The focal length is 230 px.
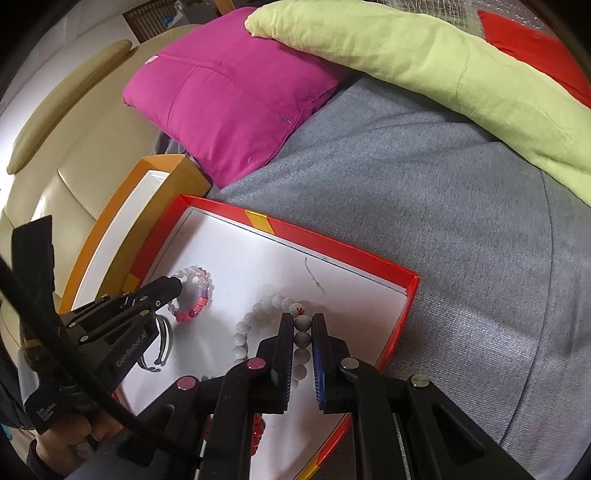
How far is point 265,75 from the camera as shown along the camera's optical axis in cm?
22.2

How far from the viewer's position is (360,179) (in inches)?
7.64

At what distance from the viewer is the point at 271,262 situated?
17.8 centimetres

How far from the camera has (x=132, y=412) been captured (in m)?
0.164

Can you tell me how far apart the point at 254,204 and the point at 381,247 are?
134mm

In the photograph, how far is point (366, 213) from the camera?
17.6 cm

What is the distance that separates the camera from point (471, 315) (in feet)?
0.379

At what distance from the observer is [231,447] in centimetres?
3.8

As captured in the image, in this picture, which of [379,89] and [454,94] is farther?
[379,89]

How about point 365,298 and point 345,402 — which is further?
point 365,298

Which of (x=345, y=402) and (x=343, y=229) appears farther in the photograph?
(x=343, y=229)

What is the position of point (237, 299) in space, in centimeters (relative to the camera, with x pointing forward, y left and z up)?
(17.3, 4.9, -3.1)

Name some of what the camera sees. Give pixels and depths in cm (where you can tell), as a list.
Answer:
- orange box [125,192]: 31.2 cm
- red tray [400,314]

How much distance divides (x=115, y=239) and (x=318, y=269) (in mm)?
348

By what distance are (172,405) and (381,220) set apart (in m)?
0.173

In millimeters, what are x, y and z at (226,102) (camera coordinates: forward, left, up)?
(224, 91, 197)

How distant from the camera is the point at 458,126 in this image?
186 mm

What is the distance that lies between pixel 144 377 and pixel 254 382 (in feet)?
0.646
